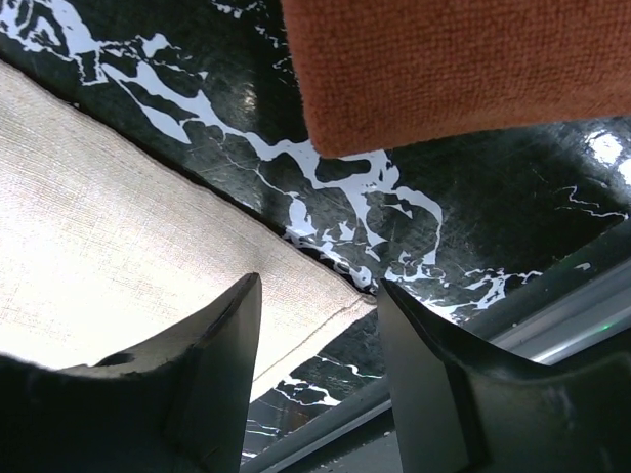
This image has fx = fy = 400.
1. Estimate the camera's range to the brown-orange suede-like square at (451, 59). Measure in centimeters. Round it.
Maybe 7 centimeters.
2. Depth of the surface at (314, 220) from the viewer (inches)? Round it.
The depth is 6 inches.
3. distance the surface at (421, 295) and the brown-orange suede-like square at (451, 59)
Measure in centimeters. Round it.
They're about 11 centimeters apart.
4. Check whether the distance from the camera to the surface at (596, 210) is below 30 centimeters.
yes
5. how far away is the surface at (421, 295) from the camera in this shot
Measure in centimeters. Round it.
I'd estimate 16 centimeters.
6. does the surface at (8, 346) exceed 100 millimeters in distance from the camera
yes
